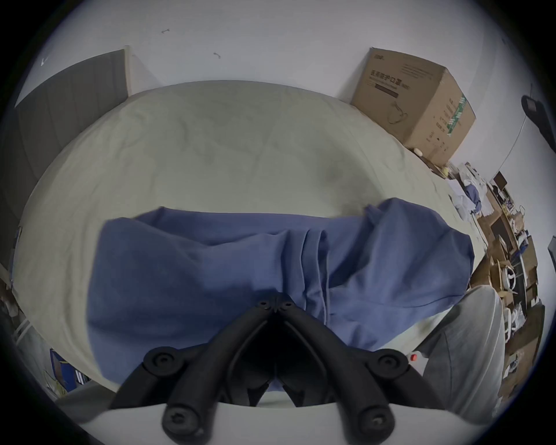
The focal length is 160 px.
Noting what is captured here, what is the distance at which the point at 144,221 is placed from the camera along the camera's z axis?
12.5 cm

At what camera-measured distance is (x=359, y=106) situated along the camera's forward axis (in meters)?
0.84

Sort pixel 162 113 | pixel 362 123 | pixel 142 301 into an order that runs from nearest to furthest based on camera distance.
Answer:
pixel 142 301 < pixel 162 113 < pixel 362 123

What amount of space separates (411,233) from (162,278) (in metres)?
0.23

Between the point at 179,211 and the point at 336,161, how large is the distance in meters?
0.27

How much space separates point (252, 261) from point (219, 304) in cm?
4.2

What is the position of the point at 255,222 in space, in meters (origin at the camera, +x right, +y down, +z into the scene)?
(-0.021, -0.001, 0.155)

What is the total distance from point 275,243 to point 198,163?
16.3 cm

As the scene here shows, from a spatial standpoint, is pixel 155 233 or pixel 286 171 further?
pixel 286 171

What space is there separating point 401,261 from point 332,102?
88.2 centimetres

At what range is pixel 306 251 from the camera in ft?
0.46

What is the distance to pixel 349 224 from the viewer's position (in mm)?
163

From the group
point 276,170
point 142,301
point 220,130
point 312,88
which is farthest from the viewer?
point 312,88

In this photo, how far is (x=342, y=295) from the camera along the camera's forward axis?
12.1 centimetres

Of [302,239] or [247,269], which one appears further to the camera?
[302,239]

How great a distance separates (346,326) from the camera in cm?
11.3

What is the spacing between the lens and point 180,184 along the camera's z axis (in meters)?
0.18

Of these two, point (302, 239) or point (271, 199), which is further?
point (271, 199)

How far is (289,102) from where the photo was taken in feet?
1.58

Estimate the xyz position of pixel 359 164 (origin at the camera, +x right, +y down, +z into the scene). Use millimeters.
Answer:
(166, -120, 295)

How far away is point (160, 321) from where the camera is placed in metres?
0.09

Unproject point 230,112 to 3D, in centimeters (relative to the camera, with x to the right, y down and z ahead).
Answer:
(-11.6, -27.0, 33.3)

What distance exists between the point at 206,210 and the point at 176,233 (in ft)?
0.14
